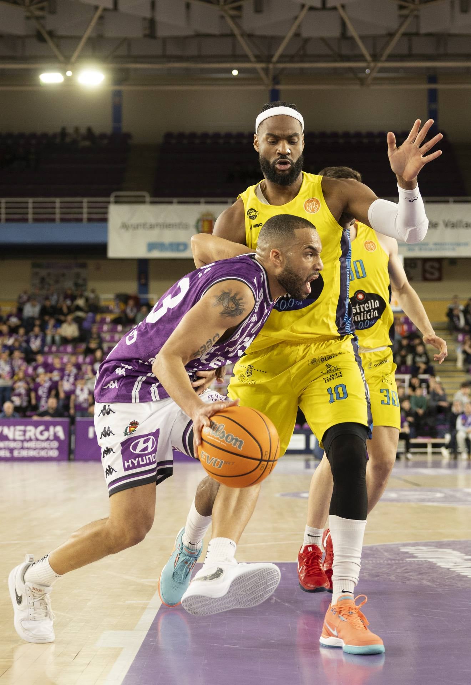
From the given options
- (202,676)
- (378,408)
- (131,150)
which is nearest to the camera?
(202,676)

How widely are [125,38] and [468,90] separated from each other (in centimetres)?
1316

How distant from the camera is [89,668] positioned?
280cm

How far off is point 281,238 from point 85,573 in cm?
254

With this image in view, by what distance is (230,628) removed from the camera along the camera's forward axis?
3.38 metres

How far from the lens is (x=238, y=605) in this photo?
3154 mm

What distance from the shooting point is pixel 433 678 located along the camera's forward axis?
2658 mm

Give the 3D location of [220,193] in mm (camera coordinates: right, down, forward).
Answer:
(-512, -5042, 24766)

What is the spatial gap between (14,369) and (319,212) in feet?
51.1

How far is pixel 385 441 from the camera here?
4340 millimetres

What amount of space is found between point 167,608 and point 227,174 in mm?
23304

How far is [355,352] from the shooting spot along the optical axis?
150 inches

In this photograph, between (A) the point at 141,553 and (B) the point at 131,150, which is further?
(B) the point at 131,150

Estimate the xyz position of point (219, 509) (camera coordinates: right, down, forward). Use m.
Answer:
(-0.08, 0.77, 3.40)

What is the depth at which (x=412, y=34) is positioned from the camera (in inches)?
928

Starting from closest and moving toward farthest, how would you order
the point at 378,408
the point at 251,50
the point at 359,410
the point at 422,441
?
the point at 359,410, the point at 378,408, the point at 422,441, the point at 251,50

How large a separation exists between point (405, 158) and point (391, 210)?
0.26 m

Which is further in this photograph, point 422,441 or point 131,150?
point 131,150

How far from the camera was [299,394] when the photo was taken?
12.2ft

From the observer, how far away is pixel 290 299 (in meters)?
3.66

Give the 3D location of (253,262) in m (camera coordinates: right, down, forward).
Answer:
(0.08, -0.34, 3.12)

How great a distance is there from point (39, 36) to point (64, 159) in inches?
179

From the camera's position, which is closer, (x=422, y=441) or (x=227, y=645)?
(x=227, y=645)
